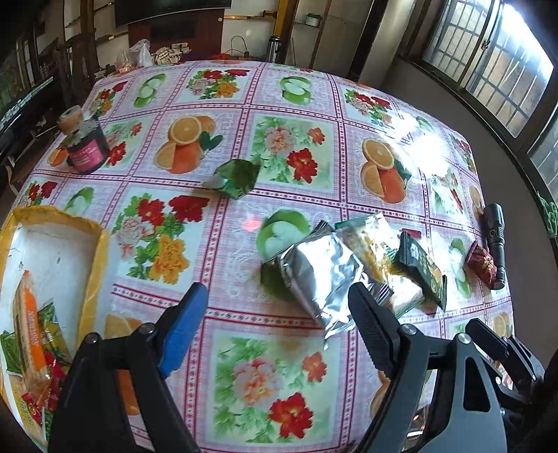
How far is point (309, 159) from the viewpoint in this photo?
0.227 meters

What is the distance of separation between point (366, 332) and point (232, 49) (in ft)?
7.523

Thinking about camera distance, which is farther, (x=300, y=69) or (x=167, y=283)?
(x=300, y=69)

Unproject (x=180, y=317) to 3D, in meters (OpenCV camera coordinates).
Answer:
(-0.041, 0.038, 0.080)

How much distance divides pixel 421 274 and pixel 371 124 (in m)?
0.211

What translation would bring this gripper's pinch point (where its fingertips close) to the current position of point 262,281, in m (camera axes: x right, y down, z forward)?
(-0.011, 0.005, 0.035)

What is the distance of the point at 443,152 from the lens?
269mm

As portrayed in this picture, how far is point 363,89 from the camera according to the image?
29.6 cm

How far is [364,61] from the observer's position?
121.1 cm

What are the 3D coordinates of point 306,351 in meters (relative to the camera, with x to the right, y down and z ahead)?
(0.022, 0.091, 0.142)

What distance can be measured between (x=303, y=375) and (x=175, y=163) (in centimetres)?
23.9

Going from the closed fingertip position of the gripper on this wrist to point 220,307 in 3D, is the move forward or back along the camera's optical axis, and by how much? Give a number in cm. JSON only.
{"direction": "forward", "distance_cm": 1.9}

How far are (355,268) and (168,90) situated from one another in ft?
1.150

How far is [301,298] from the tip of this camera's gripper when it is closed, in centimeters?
2.3

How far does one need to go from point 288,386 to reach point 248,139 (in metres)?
0.245

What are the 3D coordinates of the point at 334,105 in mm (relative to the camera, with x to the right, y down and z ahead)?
(81, -175, 257)

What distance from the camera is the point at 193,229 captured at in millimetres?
179

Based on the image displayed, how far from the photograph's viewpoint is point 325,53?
1.389m

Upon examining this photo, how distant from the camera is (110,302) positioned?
0.132 m

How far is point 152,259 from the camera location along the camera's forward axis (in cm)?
15.9

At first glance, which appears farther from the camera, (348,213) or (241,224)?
(348,213)

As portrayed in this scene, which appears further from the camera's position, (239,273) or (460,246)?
(460,246)

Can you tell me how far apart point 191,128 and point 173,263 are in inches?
6.61

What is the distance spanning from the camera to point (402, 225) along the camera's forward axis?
21.6cm

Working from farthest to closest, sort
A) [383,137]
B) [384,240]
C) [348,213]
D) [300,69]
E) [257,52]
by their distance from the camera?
[257,52] > [300,69] > [383,137] > [348,213] > [384,240]

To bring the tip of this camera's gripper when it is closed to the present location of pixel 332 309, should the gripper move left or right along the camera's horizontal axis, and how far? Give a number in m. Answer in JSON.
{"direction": "right", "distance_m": 0.039}

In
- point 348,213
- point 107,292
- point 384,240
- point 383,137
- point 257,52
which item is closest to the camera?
point 107,292
